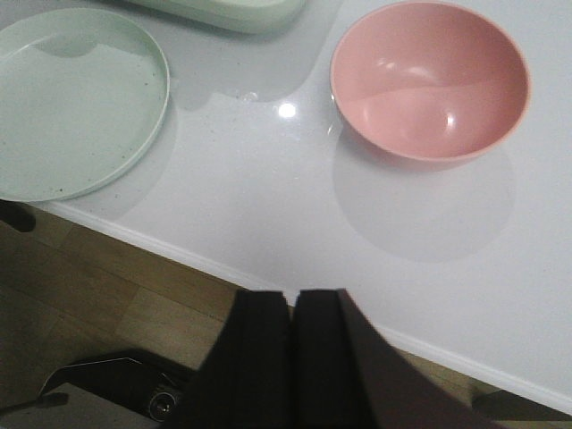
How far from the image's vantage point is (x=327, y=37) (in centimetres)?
39.4

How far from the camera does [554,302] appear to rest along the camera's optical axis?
11.80 inches

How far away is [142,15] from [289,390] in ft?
1.356

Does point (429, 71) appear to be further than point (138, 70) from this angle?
No

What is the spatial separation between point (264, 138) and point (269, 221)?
0.071 m

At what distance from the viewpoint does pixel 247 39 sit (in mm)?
396

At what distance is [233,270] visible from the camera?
0.319 meters

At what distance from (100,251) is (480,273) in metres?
1.027

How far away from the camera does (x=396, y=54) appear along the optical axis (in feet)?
1.139

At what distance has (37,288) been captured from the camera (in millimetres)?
1115

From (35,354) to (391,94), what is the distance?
3.516 ft

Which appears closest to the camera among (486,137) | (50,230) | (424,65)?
(486,137)

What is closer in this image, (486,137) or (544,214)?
(486,137)

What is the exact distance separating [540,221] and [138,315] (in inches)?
37.75

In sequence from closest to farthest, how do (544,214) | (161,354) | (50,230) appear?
(544,214) < (161,354) < (50,230)

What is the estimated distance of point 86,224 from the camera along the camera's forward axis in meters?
0.335

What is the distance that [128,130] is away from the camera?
1.177ft

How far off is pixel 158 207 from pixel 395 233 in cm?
18.0

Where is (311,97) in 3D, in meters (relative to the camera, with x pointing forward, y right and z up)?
(0.372, 0.024, 0.090)

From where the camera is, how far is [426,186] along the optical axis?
1.103 feet

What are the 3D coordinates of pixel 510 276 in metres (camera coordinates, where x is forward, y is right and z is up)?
(0.308, 0.158, -0.050)

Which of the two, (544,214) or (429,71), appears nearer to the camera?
(544,214)

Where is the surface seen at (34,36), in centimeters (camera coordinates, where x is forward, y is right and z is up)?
(39.5, -22.1, 14.9)
